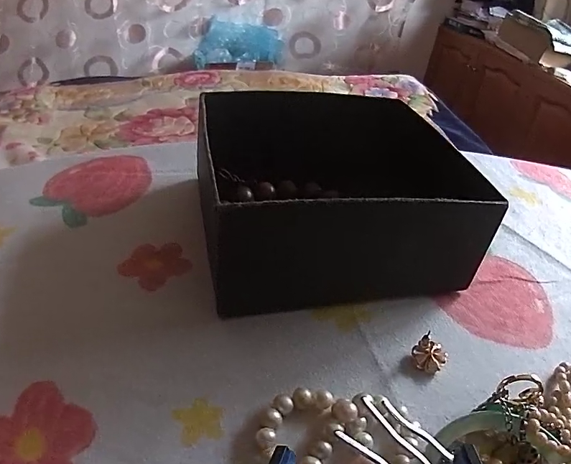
Which is nearer in depth, point (555, 433) or point (184, 220)? Answer: point (555, 433)
Which is nearer in depth, point (331, 438) or point (430, 361)? Answer: point (331, 438)
Which is nearer in depth, point (511, 353) or point (565, 229)? Answer: point (511, 353)
For this image, determine the depth of point (163, 180). I need it in cm. Answer: 27.6 centimeters
how far is it point (331, 438) to point (163, 180)
I need it in cm. Answer: 19.7 centimeters
